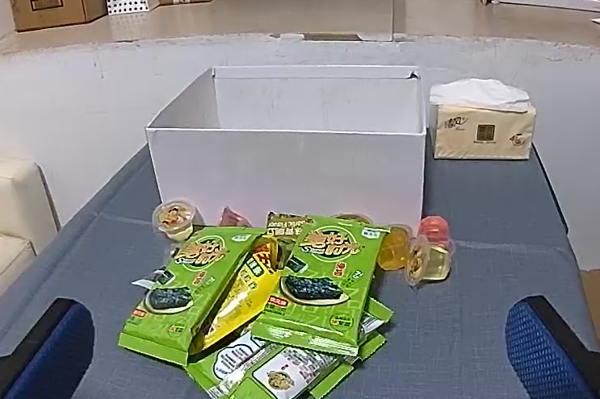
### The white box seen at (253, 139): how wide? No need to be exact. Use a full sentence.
Edge to edge, the white box seen at (253, 139) spans 281 millimetres.

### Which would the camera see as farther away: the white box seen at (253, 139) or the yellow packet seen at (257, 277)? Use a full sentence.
Of the white box seen at (253, 139) and the yellow packet seen at (257, 277), the one with the larger depth is the white box.

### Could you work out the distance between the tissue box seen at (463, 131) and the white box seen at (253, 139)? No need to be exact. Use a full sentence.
Measured in 3D, the distance from the tissue box seen at (463, 131) to the white box seen at (253, 139) is 296 millimetres.

